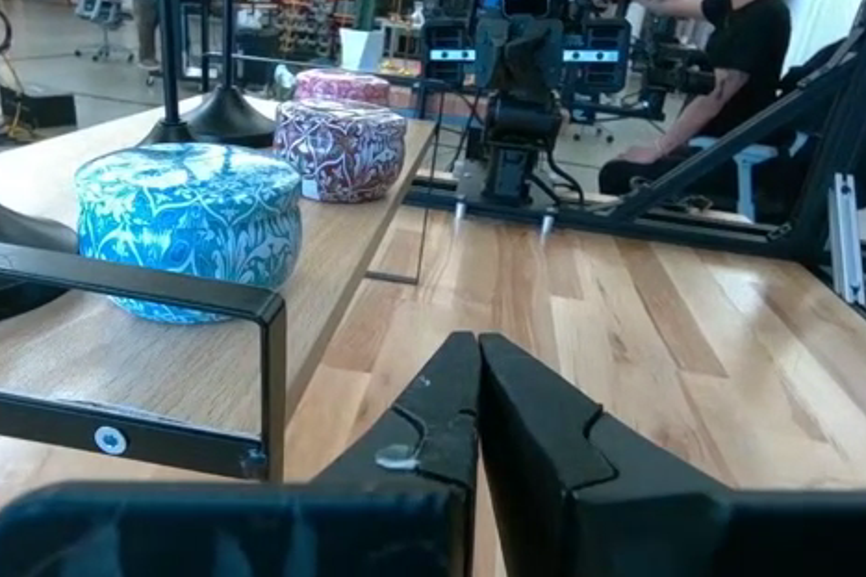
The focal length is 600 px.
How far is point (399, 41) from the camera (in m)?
2.142
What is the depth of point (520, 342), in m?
0.487
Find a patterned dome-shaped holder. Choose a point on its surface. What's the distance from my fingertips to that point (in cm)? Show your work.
Where the fingertips would meet: at (477, 372), depth ≈ 11.0 cm
Patterned dome-shaped holder: at (188, 205), depth ≈ 16.5 cm
Forward = object depth - fingertip depth = 16.5 - 11.0 = 5.5 cm
Right of the fingertips ≈ -7.4 cm
Down from the fingertips ≈ -3.6 cm
Total distance = √(forward² + right² + down²) = √(5.5² + (-7.4)² + (-3.6)²) = 9.9 cm
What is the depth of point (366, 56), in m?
1.922
